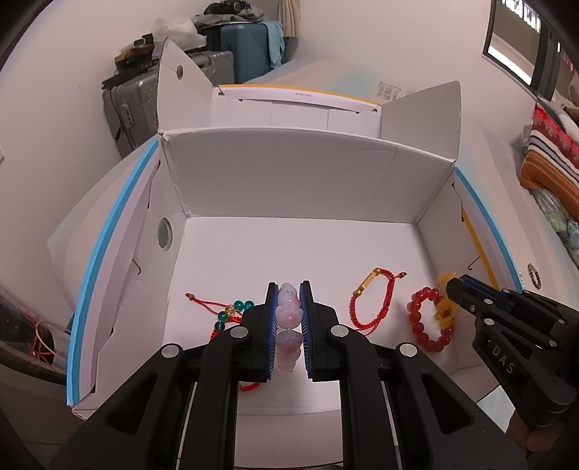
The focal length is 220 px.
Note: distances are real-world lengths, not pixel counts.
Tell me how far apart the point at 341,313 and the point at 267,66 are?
1.049 metres

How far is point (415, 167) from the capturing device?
0.693 feet

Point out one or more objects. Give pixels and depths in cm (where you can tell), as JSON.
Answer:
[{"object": "pale pink bead bracelet", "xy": [288, 315]}, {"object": "open white cardboard box", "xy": [308, 181], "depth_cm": 22.9}]

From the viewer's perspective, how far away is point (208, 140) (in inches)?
7.14

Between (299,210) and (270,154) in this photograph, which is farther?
(299,210)

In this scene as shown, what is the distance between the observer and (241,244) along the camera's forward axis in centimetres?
24.6

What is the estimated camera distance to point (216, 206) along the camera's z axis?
251mm

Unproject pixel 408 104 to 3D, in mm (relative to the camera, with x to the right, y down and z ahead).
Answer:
(206, -227, 287)

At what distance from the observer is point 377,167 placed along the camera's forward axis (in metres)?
0.215

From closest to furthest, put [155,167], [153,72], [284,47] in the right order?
1. [155,167]
2. [153,72]
3. [284,47]

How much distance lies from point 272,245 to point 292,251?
0.90 inches

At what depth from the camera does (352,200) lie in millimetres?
251

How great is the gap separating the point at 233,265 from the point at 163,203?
0.097 meters

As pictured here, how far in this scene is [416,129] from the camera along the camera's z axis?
0.277 metres

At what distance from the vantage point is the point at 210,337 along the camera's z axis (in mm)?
184

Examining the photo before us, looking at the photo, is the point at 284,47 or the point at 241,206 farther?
the point at 284,47

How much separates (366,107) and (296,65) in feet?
2.049

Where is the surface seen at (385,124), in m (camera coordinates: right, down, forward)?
(0.196, -0.227, 0.375)
